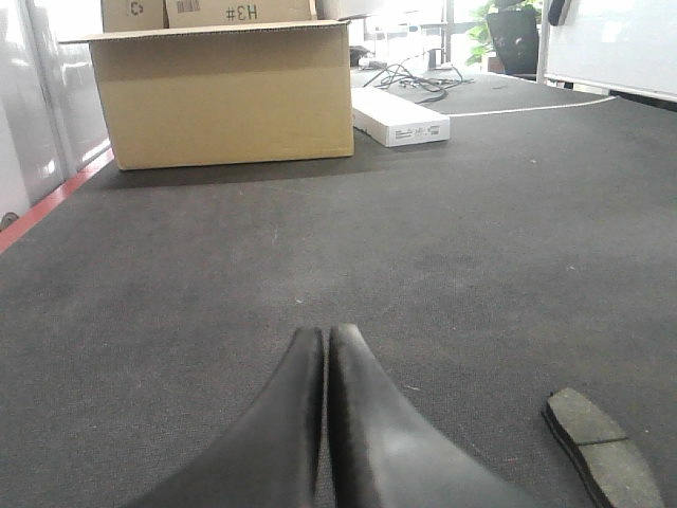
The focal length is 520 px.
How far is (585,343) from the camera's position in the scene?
41.2 centimetres

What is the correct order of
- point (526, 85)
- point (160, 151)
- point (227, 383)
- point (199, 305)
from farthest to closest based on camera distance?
point (526, 85), point (160, 151), point (199, 305), point (227, 383)

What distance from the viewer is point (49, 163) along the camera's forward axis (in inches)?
38.36

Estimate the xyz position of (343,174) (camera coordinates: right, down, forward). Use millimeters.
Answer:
(31, -100, 905)

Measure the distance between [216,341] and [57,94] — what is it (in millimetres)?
822

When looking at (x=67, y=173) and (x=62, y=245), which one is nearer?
(x=62, y=245)

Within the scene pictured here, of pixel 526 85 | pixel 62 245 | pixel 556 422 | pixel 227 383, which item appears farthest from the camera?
pixel 526 85

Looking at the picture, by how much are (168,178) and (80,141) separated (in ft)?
1.03

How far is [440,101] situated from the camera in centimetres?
160.0

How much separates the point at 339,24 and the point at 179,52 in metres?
0.29

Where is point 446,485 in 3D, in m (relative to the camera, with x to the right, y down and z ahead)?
(0.015, 0.032, 0.066)

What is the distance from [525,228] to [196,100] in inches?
24.50

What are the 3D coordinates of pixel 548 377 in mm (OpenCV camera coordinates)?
(161, 105, 378)

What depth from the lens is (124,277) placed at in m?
0.57

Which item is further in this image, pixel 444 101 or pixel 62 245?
pixel 444 101

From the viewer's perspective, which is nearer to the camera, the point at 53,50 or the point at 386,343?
the point at 386,343

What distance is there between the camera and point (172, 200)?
83.0 cm

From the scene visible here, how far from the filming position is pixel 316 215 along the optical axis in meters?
0.72

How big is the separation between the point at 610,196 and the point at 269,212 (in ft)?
1.55

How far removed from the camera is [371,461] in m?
0.07

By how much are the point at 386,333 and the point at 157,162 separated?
2.311 feet

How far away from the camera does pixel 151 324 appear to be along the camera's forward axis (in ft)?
1.58

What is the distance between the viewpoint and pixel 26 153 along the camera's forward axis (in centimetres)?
89.4
